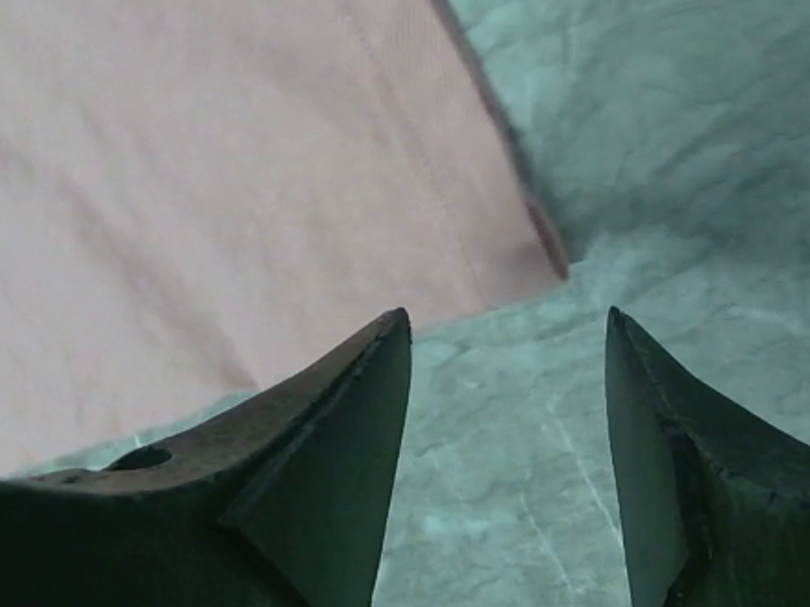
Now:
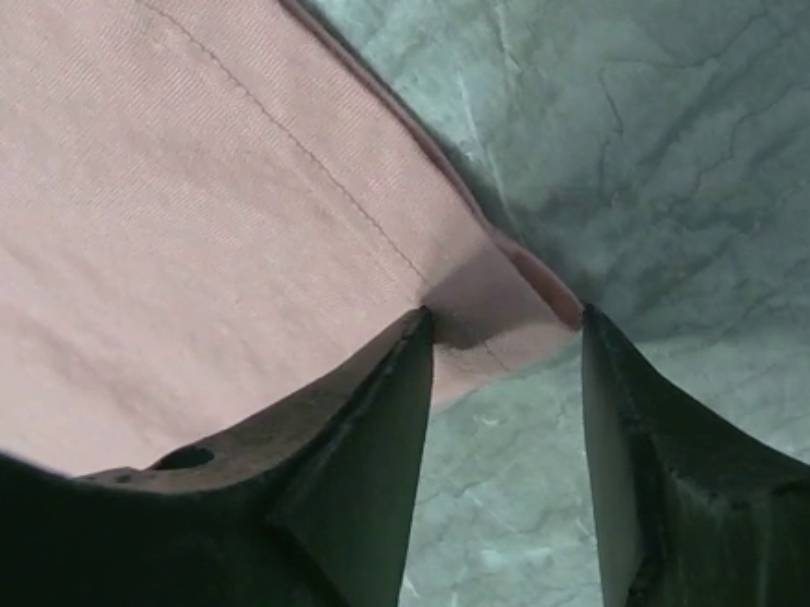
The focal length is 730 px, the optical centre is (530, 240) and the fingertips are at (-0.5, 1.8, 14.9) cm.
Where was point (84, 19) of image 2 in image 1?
out of view
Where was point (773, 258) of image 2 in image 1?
[740, 272]
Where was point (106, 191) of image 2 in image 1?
[196, 77]
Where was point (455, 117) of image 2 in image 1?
[517, 107]
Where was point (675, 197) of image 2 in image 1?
[674, 206]
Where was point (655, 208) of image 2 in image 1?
[656, 213]
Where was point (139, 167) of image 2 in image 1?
[235, 62]
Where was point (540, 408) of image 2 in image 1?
[517, 377]
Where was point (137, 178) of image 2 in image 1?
[230, 71]
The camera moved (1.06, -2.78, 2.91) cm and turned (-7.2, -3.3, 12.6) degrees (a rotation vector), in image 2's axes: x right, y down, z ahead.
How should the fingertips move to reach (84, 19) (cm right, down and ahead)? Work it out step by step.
Match in image 1: out of view, so can't triangulate
Depth by eye: about 13.5 cm
Right of the camera: about -8.4 cm
Down from the camera: about -4.1 cm
Offset = (right, down, depth) - fingertips = (-8.4, -4.1, 13.5) - (-0.5, 1.8, 14.9) = (-7.9, -5.9, -1.4) cm
Is that point where the fingertips would close? no
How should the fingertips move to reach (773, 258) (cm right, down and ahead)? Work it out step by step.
Match in image 1: (740, 272)
Lens distortion: small
Without the rotation = (740, 272) rotated by (7.2, 3.3, -12.6) degrees = (779, 128)
Parallax in y = 128 - 258 = -130 px
Pixels from centre = 128 - 240 = -112 px
Depth = (focal length * move down - pixels from centre * move ahead) / parallax = (730 * (-2.78) - (-112) * 2.91) / (-130) = (-2029.4 - (-325.92)) / (-130) = -1703.48 / (-130) = 13.1 cm
Right of the camera = (x - centre x) * depth / focal length = (773 - 530) * 13.1 / 730 = 4.4 cm
Down from the camera = (y - centre y) * depth / focal length = (258 - 240) * 13.1 / 730 = 0.3 cm
Offset = (right, down, depth) - fingertips = (4.4, 0.3, 13.1) - (-0.5, 1.8, 14.9) = (4.9, -1.5, -1.8) cm
Is that point where the fingertips would close? no
